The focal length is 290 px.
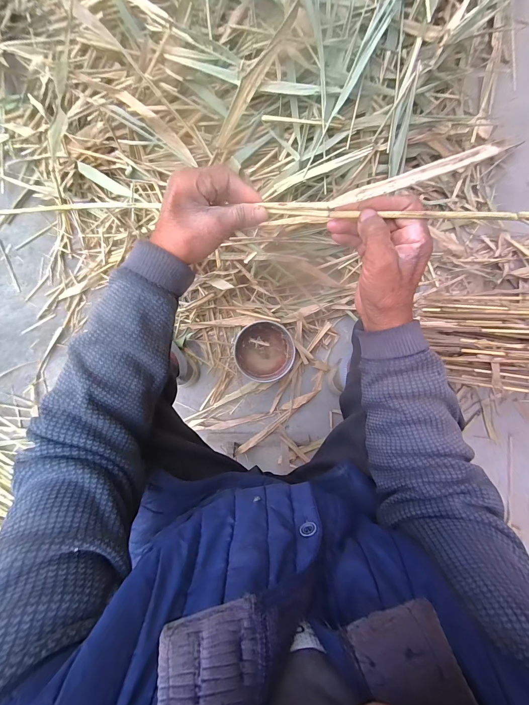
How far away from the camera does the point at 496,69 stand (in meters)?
0.722

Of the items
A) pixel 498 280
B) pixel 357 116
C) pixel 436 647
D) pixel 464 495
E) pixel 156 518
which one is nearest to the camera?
pixel 436 647

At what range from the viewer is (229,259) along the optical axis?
2.359 feet

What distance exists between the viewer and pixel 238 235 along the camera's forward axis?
66.5cm

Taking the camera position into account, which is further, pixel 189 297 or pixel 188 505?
pixel 189 297

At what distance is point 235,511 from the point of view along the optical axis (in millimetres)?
274

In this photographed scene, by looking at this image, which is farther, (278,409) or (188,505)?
(278,409)

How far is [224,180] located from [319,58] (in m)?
0.458

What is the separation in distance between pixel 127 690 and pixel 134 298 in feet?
0.894

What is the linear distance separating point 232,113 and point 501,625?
778 mm

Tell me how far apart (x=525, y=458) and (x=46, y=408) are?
1142 mm

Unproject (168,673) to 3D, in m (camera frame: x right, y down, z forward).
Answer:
(-0.044, 0.148, 0.135)

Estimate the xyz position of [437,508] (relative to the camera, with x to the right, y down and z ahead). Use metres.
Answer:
(0.178, 0.161, 0.302)

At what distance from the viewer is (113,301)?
0.946 ft

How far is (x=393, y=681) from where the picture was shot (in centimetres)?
14.2

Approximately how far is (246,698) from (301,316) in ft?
2.346

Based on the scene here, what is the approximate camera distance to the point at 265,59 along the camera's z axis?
0.521 m

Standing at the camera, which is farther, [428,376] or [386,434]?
[386,434]

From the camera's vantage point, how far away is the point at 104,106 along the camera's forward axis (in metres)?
0.574

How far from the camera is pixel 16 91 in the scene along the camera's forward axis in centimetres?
73.0

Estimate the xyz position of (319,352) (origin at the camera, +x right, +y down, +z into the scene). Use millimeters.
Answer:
(158, -1, 847)

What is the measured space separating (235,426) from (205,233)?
668mm

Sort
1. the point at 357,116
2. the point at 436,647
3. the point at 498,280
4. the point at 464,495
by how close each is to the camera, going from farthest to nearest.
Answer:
the point at 498,280
the point at 357,116
the point at 464,495
the point at 436,647
